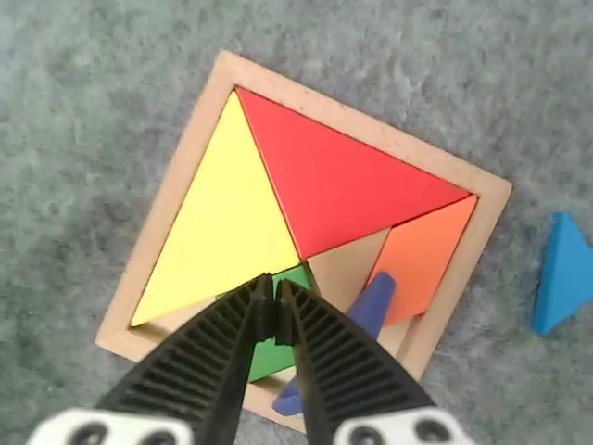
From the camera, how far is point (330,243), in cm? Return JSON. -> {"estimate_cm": 16.0}
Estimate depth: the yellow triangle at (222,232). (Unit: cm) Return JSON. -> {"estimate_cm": 16.0}
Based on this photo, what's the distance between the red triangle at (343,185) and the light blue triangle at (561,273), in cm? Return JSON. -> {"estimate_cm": 9.1}
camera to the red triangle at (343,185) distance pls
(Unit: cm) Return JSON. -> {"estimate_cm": 15.9}
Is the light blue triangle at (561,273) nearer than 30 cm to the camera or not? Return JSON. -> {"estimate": true}
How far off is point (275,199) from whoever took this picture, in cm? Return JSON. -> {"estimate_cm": 15.9}
